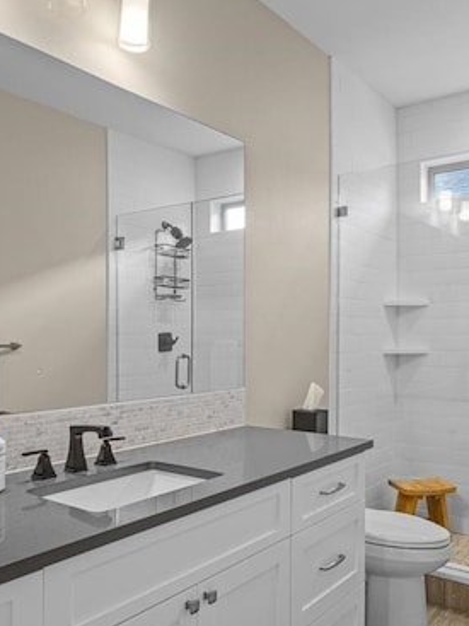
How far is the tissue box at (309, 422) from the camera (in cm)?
268.6
